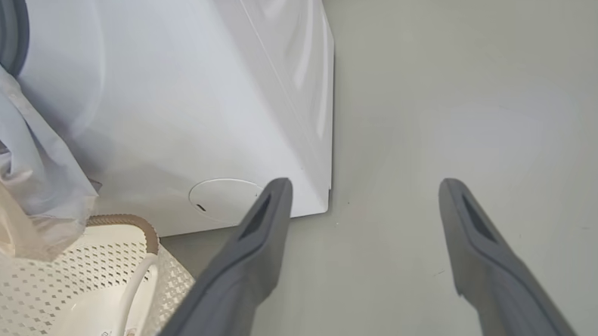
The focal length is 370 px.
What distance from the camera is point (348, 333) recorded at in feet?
1.33

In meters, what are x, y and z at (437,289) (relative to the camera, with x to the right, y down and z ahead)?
(0.147, 0.130, 0.394)

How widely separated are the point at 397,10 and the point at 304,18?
316 millimetres

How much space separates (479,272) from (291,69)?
1.185 ft

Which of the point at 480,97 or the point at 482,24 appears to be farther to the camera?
the point at 482,24

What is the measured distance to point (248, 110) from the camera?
13.46 inches

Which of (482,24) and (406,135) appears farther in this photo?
(482,24)

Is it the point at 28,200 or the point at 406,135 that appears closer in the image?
the point at 28,200

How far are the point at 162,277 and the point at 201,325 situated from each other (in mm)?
361

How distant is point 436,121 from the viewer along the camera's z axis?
52.2 cm

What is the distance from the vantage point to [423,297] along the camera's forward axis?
39.5 cm

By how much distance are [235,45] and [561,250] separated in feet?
1.25

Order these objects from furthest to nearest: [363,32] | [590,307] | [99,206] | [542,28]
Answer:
[363,32]
[542,28]
[99,206]
[590,307]

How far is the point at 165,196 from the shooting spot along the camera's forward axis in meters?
0.47

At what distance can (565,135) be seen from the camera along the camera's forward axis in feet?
1.42

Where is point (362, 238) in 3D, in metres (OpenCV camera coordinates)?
(0.078, 0.086, 0.461)

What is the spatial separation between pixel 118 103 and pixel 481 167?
410 millimetres

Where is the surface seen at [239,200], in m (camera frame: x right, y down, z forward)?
(-0.070, 0.038, 0.469)

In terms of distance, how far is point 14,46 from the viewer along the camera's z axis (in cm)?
32.7

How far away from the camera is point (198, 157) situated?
40.2cm

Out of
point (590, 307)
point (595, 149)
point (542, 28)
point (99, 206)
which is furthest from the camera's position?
point (542, 28)

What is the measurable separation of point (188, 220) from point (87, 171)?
0.13 meters

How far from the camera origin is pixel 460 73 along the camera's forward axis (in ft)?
1.83
